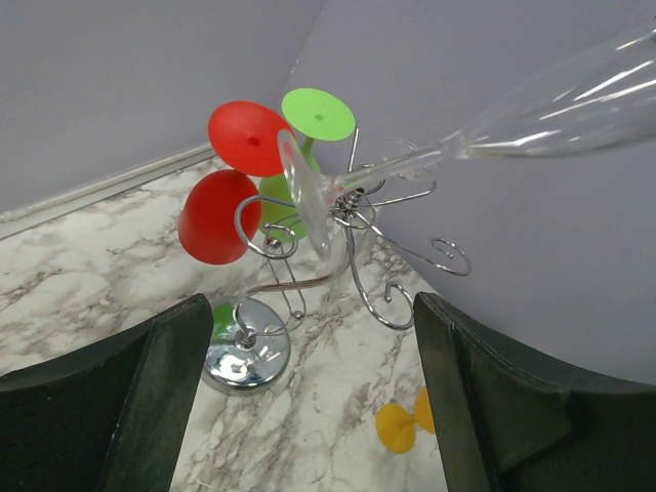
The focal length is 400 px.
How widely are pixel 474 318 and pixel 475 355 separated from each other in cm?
86.0

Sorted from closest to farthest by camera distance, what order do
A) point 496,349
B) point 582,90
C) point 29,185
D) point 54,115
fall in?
point 496,349 → point 582,90 → point 54,115 → point 29,185

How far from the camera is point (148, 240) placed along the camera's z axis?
2.010 ft

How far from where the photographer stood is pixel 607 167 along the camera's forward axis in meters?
0.621

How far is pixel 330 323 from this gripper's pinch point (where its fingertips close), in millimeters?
546

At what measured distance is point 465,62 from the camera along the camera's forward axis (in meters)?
0.671

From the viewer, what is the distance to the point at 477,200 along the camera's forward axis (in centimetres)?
76.7

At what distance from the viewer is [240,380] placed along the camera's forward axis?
538mm

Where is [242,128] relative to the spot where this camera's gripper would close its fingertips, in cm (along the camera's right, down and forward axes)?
(-6.6, -11.9, 18.0)

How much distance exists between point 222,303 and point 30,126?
0.327 metres

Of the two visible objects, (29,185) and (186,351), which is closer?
(186,351)

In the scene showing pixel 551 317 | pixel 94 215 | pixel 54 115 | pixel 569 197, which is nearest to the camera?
pixel 54 115

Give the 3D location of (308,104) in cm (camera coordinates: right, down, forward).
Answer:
(-2.4, -14.7, 40.0)

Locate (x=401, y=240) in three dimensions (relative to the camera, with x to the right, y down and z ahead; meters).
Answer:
(0.156, -0.025, 0.904)

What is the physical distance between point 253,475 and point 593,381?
52.0 cm

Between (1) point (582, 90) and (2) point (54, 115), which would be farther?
(2) point (54, 115)

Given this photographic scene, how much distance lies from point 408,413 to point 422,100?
551mm

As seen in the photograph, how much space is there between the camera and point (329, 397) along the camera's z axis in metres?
0.607

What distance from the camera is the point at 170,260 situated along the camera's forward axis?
612 millimetres

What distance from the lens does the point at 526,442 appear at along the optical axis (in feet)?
0.216

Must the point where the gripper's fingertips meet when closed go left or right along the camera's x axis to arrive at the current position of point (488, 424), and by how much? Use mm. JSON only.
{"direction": "right", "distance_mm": 39}

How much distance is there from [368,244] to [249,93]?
1.250ft

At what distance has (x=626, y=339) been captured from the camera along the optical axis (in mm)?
728

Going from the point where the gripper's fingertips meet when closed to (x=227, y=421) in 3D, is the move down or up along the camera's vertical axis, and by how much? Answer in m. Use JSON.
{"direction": "down", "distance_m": 0.202}

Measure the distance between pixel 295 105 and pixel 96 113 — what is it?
12.68 inches

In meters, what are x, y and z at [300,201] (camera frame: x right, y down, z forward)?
(-0.015, -0.024, 0.194)

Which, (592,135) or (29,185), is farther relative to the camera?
(29,185)
